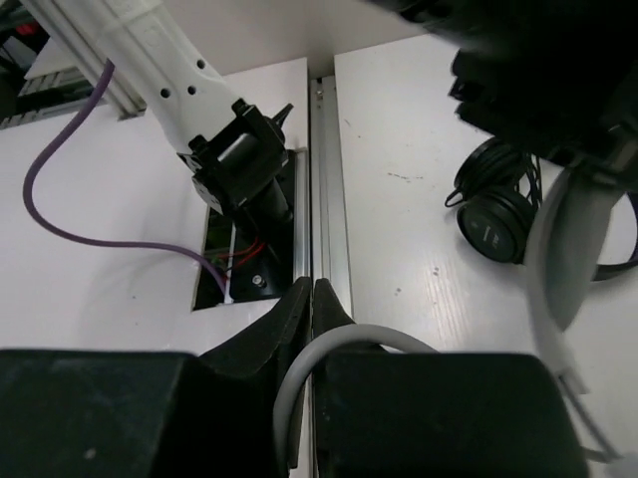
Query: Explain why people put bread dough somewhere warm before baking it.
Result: Warmth helps the yeast become active so that the dough rises.
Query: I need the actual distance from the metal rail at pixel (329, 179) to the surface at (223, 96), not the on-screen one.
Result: ~18.9 centimeters
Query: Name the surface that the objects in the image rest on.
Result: A white tabletop
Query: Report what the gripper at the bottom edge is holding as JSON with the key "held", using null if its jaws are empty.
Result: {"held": null}
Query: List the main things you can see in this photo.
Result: Robot arm, headphones, purple cable, metal rail, gripper jaws, white tabletop
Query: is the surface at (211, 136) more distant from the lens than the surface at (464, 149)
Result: no
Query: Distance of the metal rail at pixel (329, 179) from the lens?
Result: ~47.4 centimeters
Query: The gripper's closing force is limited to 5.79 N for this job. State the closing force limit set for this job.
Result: The closing force is limited to 5.79 N.
